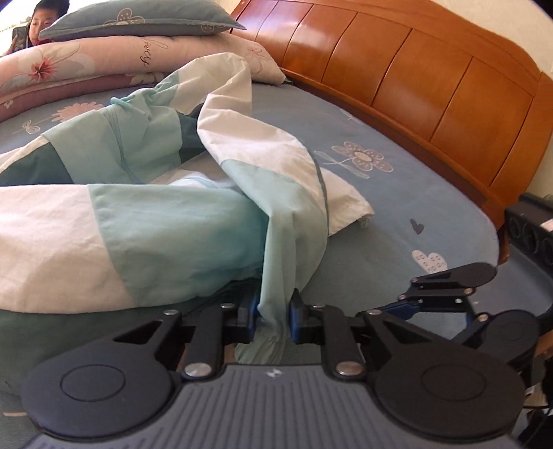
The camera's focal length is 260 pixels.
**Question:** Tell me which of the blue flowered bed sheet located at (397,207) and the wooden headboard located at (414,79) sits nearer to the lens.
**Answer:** the blue flowered bed sheet

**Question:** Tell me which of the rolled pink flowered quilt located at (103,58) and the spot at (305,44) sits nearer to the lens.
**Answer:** the rolled pink flowered quilt located at (103,58)

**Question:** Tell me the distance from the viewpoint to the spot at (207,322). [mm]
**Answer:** approximately 91 millimetres

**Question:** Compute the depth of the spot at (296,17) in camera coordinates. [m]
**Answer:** approximately 0.926 metres

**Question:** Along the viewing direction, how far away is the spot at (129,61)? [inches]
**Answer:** approximately 21.1 inches

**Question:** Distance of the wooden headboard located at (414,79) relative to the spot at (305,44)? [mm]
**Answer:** approximately 537 millimetres

